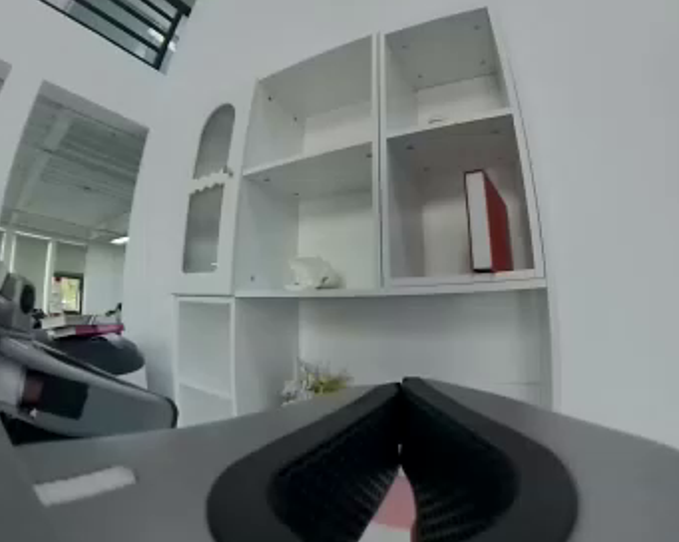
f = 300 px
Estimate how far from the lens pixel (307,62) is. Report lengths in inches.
28.9in.

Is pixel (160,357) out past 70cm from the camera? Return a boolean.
True

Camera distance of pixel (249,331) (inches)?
31.3in.

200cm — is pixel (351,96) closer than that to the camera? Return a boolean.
True

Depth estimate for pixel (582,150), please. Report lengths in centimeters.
53.3cm.

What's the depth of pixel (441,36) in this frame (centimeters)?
57.6cm.

